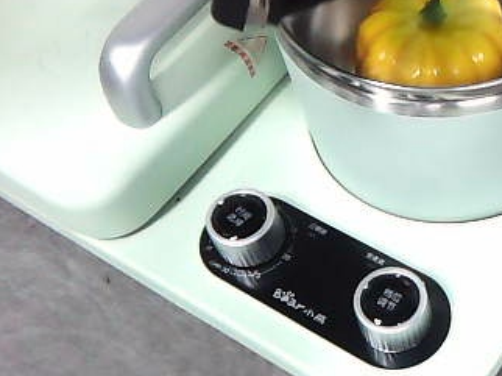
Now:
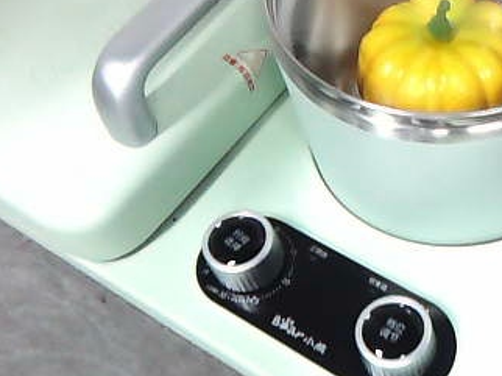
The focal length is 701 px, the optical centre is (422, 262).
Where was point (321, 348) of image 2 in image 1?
[321, 319]
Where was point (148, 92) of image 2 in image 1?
[154, 77]
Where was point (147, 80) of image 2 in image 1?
[152, 64]
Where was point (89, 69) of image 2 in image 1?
[96, 55]
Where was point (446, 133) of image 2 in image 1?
[440, 107]
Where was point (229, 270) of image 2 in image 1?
[232, 245]
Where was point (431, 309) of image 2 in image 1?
[426, 280]
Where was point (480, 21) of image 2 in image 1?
[473, 6]
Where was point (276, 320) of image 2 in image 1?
[277, 293]
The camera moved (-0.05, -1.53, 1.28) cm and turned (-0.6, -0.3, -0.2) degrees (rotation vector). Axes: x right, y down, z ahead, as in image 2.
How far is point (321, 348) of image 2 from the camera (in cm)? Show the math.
Same point in image 1: (321, 319)
Lens distortion: small
Without the rotation = (321, 319) rotated by (0.6, 0.3, 0.2) degrees = (325, 311)
Disparity in y = 311 - 348 = -37 px
Pixels from centre = 311 - 262 = 49 px
Depth = (focal length * move down - pixels from centre * move ahead) / disparity = (701 * (-1.53) - 49 * 1.28) / (-37) = (-1072.53 - 62.72) / (-37) = -1135.25 / (-37) = 30.7 cm
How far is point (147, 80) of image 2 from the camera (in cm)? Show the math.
Same point in image 1: (152, 64)
Lens distortion: small
Without the rotation = (152, 64) rotated by (0.6, 0.3, 0.2) degrees = (156, 56)
Disparity in y = 56 - 80 = -24 px
Pixels from centre = 56 - 262 = -206 px
Depth = (focal length * move down - pixels from centre * move ahead) / disparity = (701 * (-1.53) - (-206) * 1.28) / (-24) = (-1072.53 - (-263.68)) / (-24) = -808.85 / (-24) = 33.7 cm
